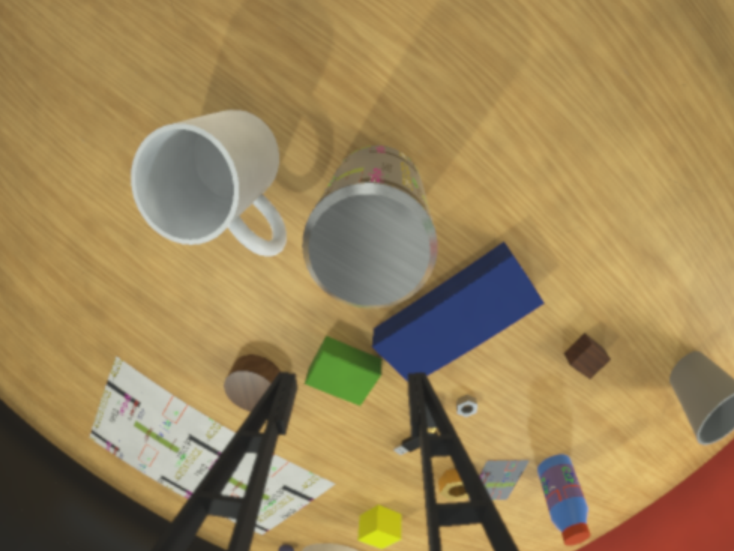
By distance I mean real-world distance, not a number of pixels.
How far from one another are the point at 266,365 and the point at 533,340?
9.75 inches

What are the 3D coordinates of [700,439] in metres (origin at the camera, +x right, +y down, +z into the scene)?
(0.341, 0.177, 0.313)

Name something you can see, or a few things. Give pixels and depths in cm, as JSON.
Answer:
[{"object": "can", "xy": [371, 231], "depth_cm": 19.3}, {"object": "mug", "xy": [201, 179], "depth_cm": 30.7}, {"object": "plug", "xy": [410, 445], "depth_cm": 41.9}, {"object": "nut", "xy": [469, 403], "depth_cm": 38.4}, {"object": "cylinder", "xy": [249, 380], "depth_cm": 36.6}, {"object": "block", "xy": [458, 314], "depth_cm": 31.9}]

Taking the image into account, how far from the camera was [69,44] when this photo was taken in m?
0.26

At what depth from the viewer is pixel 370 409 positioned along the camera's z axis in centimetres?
40.7

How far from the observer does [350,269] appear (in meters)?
0.20

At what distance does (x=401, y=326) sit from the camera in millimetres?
330

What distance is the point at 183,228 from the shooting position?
0.819ft

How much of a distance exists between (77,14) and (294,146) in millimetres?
237

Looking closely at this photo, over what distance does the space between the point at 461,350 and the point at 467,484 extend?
0.25m

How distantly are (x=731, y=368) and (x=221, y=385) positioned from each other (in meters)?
0.60

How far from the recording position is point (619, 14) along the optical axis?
23.1 cm

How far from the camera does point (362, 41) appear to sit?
0.850 feet

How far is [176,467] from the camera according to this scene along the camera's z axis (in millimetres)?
488

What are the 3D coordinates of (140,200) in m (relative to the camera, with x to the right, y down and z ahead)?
(-0.140, -0.044, 0.229)
